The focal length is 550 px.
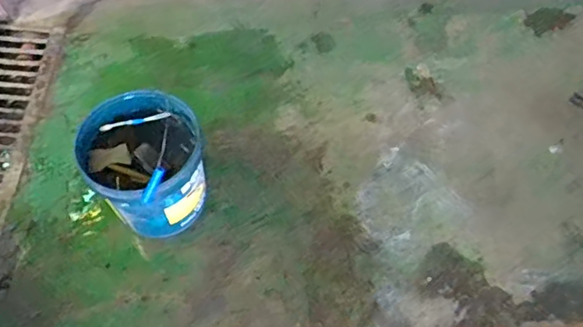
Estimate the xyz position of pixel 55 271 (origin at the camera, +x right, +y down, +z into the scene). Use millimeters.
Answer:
(-638, 292, 1493)

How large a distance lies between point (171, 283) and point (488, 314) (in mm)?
885

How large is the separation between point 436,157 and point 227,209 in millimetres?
672

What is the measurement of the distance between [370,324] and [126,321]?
63.9 cm

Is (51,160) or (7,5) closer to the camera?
(51,160)

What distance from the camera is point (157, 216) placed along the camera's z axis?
144.2cm

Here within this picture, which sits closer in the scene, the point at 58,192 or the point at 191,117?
the point at 191,117

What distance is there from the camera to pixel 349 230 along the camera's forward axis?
160.2 cm

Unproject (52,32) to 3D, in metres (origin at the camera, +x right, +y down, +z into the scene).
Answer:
(-0.872, -0.479, 2.015)

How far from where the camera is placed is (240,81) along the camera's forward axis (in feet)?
6.006

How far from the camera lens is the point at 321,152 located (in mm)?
1710

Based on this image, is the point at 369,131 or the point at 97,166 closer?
the point at 97,166

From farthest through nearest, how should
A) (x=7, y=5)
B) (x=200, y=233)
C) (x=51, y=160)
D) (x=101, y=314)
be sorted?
(x=7, y=5)
(x=51, y=160)
(x=200, y=233)
(x=101, y=314)

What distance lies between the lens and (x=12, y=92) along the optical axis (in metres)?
1.888

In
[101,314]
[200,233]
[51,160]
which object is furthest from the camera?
[51,160]

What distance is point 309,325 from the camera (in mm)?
1473

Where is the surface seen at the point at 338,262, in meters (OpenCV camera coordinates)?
(0.131, 0.276, 1.535)

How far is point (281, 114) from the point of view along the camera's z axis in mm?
1857

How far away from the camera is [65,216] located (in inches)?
64.38

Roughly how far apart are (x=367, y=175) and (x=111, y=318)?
0.833 m

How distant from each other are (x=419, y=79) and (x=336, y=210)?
598 millimetres

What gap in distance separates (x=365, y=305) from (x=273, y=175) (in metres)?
0.465

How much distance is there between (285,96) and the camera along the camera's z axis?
6.052 feet
